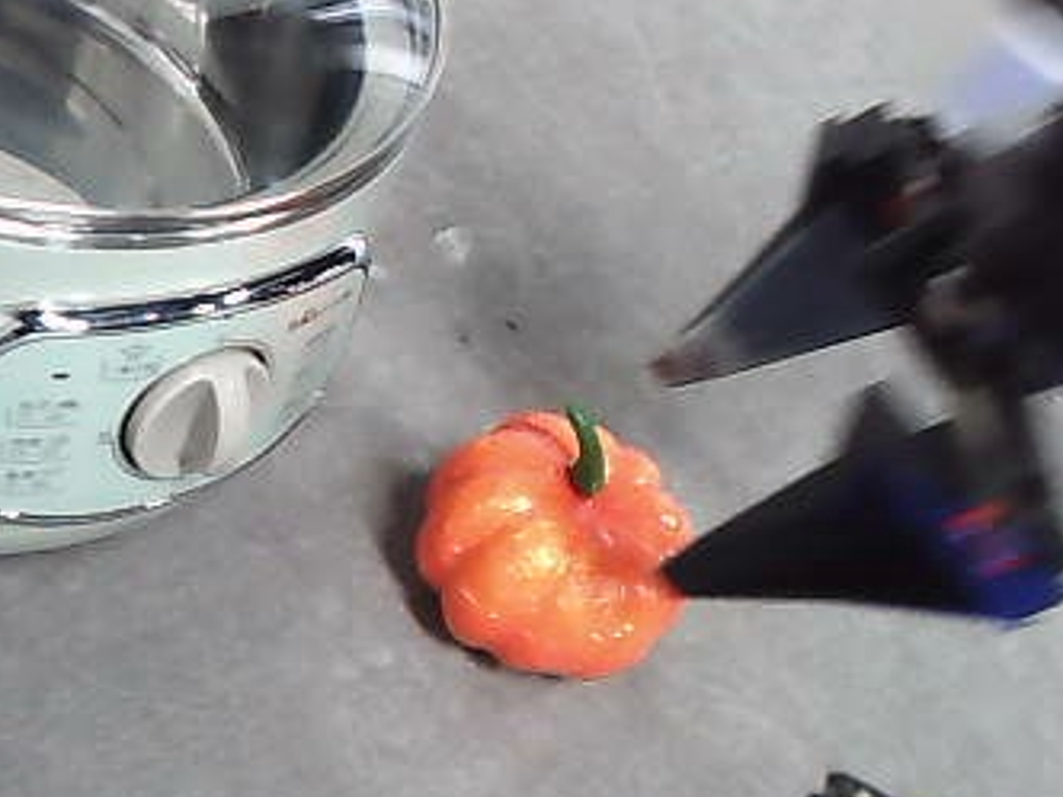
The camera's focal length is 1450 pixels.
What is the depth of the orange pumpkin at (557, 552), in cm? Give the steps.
Physical size ≈ 8.1 cm
Endpoints: (490, 434), (623, 667)
Apparent size = √((623 - 490)² + (667 - 434)²) = 268 px
Depth = focal length × physical size / apparent size = 1450 × 8.1 / 268 = 43.8 cm
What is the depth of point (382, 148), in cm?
35.2
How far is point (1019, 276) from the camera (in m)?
0.33
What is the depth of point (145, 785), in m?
0.39
